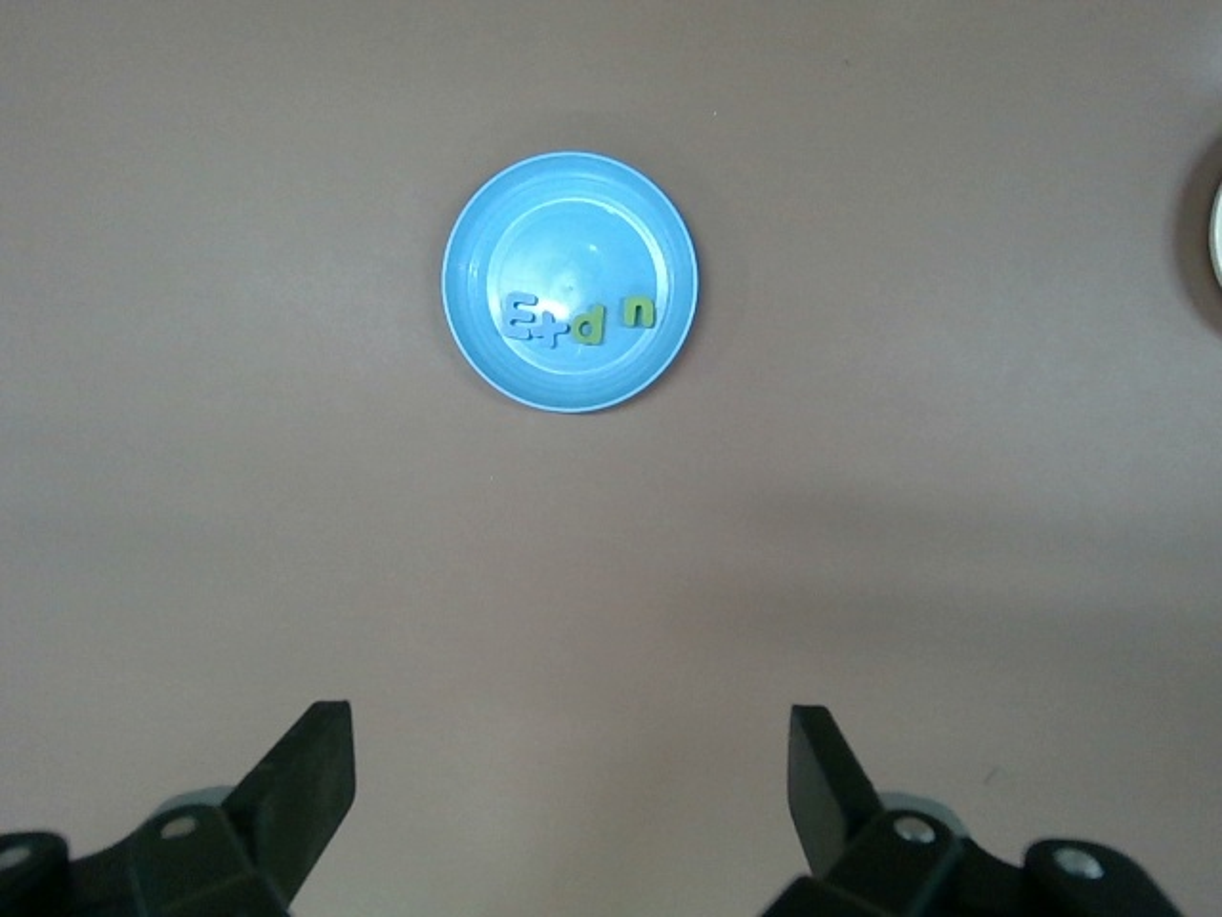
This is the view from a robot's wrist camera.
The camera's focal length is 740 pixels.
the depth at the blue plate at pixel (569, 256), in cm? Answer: 59.4cm.
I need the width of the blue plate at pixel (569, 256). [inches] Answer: 7.8in, roughly.
